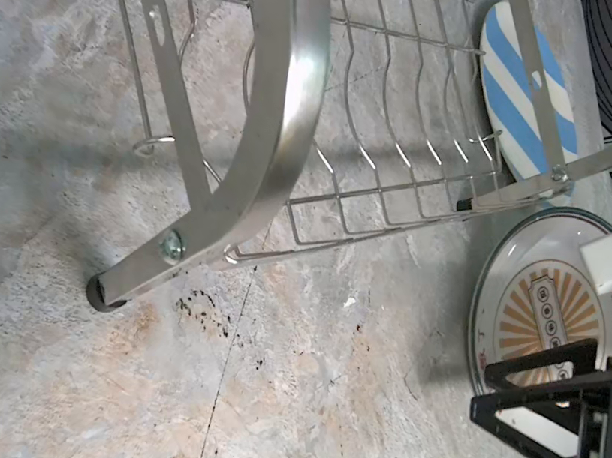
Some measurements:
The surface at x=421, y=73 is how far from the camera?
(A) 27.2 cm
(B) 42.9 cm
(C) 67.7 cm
(B) 42.9 cm

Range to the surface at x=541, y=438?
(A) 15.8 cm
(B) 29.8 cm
(B) 29.8 cm

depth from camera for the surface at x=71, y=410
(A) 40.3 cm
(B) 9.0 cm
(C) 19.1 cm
(C) 19.1 cm

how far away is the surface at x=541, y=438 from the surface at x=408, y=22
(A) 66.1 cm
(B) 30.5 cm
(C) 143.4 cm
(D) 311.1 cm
(B) 30.5 cm

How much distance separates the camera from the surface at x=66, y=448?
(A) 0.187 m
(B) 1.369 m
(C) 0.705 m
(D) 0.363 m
(A) 0.187 m

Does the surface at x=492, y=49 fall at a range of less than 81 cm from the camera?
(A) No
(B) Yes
(B) Yes

